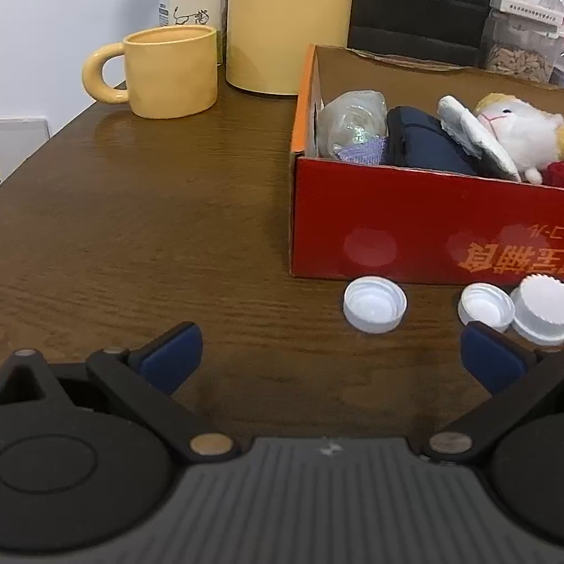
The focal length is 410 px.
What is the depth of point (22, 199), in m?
0.242
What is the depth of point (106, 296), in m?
0.187
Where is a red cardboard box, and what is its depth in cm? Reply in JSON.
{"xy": [472, 237], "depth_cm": 19.2}
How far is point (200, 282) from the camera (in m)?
0.204
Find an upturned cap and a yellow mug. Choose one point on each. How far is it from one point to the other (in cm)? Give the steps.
Upturned cap: at (374, 303), depth ≈ 19.1 cm
Yellow mug: at (171, 78), depth ≈ 33.9 cm
Offset across the image ≈ 24.1 cm
Depth offset = 33.9 - 19.1 = 14.8 cm
Straight-line distance = √(offset across the image² + depth offset²) = √(24.1² + 14.8²) = 28.3 cm
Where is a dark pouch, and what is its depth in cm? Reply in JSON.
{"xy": [428, 144], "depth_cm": 22.1}
